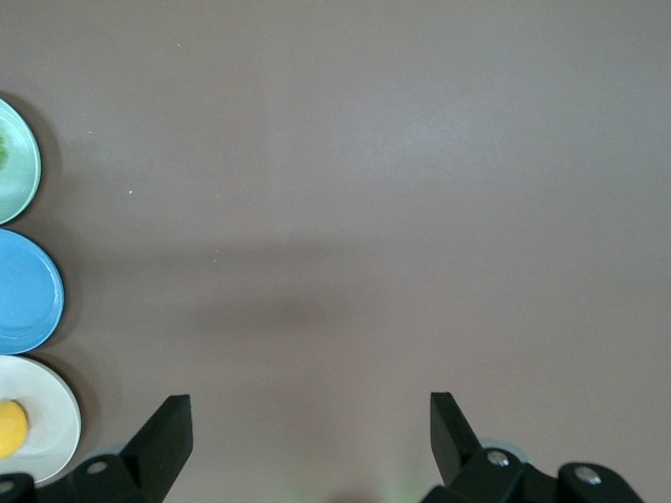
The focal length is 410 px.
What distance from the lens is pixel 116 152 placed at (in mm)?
588

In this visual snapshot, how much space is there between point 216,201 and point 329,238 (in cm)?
17.4

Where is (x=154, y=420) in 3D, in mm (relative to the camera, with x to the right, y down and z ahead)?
(-58, 53, 128)

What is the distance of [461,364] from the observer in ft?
2.044

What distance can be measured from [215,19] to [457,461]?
614 mm

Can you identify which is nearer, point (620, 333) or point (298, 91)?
point (298, 91)

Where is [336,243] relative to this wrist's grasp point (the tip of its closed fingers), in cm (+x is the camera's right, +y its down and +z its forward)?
(0.8, -7.4, 43.5)

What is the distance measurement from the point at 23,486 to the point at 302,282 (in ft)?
1.687

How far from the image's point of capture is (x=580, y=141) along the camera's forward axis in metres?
0.561

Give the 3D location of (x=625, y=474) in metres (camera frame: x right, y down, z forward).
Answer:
(0.460, 0.354, 0.645)

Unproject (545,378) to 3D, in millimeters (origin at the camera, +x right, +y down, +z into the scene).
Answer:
(321, 194, 622)

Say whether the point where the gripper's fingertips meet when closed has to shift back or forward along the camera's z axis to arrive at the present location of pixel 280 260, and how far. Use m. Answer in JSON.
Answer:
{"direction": "forward", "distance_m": 0.442}

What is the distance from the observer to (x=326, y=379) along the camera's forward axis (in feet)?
2.085

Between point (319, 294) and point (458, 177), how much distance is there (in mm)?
265

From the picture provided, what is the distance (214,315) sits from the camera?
0.624m

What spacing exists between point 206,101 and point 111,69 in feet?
0.462

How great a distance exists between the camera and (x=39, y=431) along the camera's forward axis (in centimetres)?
65.3

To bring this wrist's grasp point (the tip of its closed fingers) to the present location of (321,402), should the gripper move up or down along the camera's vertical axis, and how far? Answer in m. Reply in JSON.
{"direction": "down", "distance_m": 0.178}

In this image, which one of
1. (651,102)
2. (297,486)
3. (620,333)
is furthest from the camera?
(297,486)

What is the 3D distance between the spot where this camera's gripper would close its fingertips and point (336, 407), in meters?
0.513

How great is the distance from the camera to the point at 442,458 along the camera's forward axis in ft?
0.431

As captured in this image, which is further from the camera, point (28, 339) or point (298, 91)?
point (28, 339)

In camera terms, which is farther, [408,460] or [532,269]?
[408,460]

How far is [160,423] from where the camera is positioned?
0.126 m

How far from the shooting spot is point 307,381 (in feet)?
2.090

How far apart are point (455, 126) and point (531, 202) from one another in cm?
15.4

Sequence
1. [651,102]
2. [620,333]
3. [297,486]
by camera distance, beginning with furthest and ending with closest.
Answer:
[297,486], [620,333], [651,102]
